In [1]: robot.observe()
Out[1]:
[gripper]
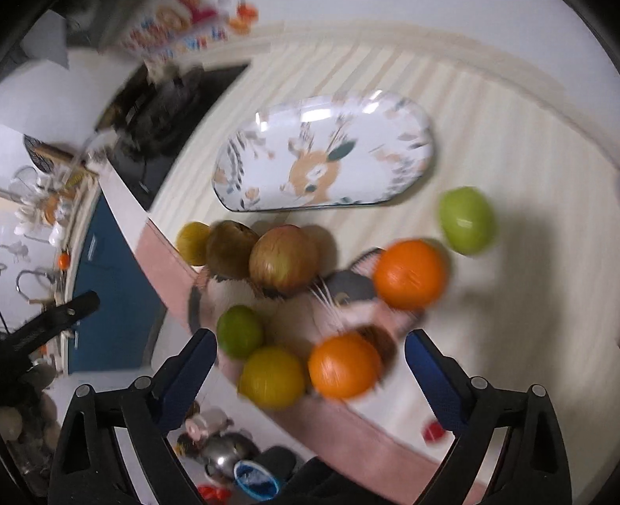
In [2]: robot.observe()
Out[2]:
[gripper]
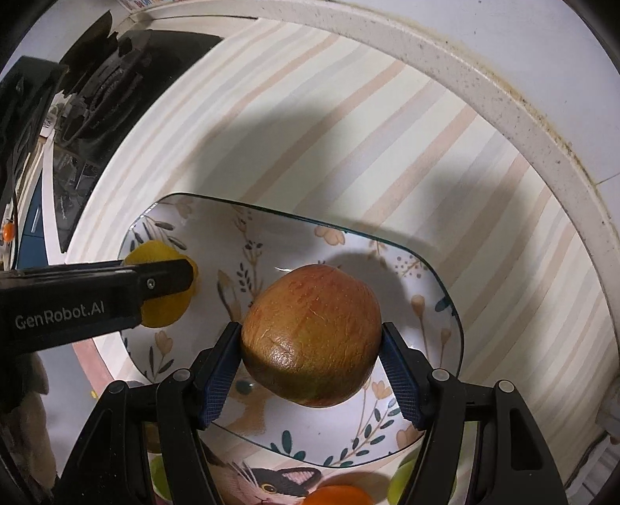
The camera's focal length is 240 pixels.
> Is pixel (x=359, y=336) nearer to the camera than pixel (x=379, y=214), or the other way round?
Pixel (x=359, y=336) is nearer.
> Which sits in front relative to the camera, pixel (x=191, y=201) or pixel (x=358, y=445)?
The closer one is pixel (x=358, y=445).
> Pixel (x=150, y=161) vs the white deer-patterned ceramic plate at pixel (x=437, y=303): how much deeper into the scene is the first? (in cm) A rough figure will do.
Around 9 cm, I think.
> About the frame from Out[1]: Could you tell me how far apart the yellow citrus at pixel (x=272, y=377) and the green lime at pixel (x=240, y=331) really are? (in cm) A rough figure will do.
Around 6 cm, point to point.
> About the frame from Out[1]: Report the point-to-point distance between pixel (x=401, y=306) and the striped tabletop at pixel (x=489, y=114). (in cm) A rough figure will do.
Estimated: 28 cm.
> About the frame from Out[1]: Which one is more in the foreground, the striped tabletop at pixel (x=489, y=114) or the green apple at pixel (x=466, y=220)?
The green apple is nearer the lens.
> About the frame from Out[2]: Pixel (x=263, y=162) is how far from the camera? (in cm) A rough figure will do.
That's 18 cm.
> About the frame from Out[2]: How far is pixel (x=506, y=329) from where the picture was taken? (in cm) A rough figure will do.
Roughly 13 cm from the viewpoint.
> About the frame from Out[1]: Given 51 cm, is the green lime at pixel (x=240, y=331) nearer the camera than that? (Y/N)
Y.
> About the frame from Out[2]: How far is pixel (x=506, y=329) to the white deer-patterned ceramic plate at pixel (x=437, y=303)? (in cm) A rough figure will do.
That's roughly 8 cm.
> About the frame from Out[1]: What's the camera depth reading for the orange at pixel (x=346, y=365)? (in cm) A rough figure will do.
Depth: 18 cm.
